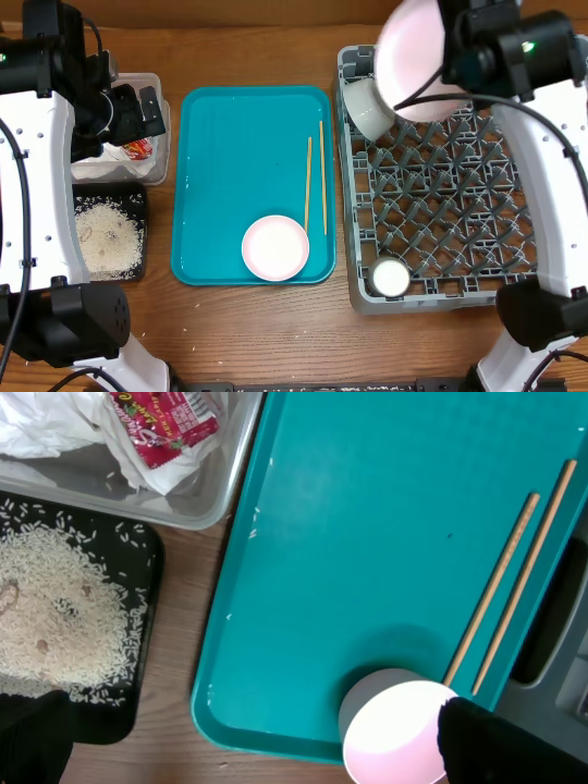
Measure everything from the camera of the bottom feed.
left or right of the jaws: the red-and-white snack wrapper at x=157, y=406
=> left
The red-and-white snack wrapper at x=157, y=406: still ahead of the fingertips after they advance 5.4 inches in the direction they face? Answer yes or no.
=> yes
